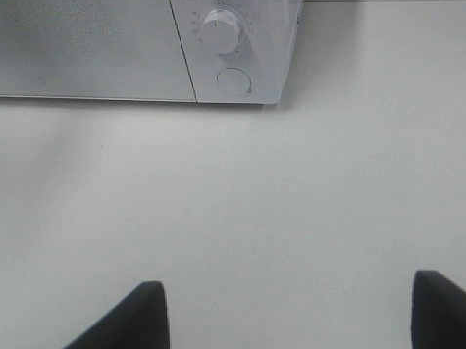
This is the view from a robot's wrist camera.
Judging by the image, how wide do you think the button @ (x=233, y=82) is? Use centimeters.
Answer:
3.4 centimeters
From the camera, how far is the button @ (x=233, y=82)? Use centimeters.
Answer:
50.1 centimeters
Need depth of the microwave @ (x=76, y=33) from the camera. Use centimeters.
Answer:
48.1 centimeters
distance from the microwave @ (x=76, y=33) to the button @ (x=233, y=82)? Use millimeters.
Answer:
158 millimeters
